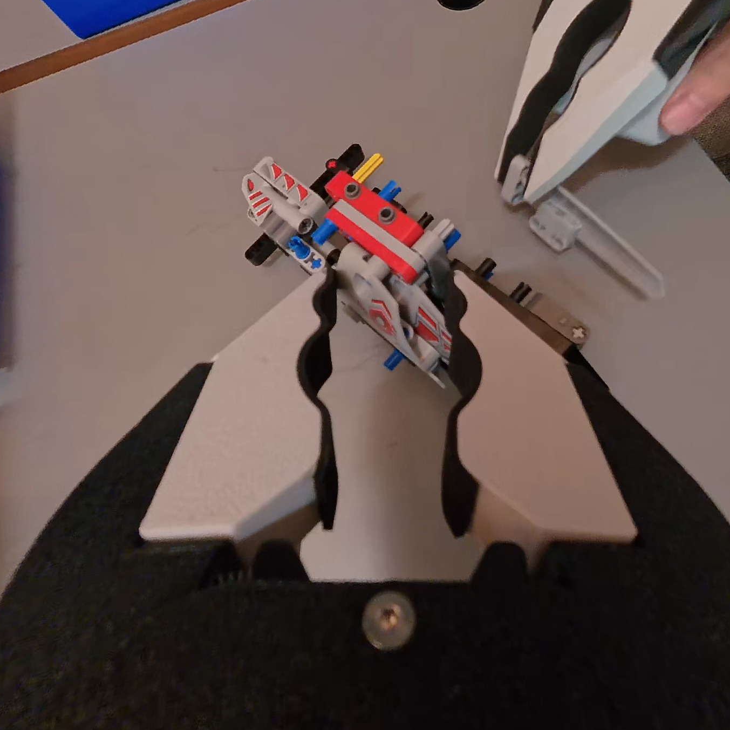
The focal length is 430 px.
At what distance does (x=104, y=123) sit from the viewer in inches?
11.79

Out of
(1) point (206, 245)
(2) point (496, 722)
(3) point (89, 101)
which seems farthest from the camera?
(3) point (89, 101)

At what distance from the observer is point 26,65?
333 millimetres

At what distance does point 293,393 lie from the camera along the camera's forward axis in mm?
89

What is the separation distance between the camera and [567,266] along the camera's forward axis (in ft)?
0.70

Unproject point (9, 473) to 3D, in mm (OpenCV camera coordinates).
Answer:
(-181, 53, 242)

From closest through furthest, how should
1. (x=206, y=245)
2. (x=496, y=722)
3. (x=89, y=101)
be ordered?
1. (x=496, y=722)
2. (x=206, y=245)
3. (x=89, y=101)

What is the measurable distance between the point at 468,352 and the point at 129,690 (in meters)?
0.08

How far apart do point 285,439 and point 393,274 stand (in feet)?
0.24

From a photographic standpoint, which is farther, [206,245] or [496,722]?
[206,245]

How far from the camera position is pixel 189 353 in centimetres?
24.1

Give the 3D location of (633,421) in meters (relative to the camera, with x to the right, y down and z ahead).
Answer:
(0.050, 0.010, 0.079)

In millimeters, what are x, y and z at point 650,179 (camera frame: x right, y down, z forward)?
(153, -100, 215)

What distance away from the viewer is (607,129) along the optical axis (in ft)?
0.51

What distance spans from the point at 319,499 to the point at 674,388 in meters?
0.19

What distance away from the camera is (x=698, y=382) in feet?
0.62

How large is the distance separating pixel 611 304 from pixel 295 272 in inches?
6.51

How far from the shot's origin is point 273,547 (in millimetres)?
64

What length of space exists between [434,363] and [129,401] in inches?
6.71

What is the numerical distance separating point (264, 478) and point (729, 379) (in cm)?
21.2

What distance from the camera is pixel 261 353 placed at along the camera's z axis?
9.9 cm

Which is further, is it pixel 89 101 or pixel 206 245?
pixel 89 101
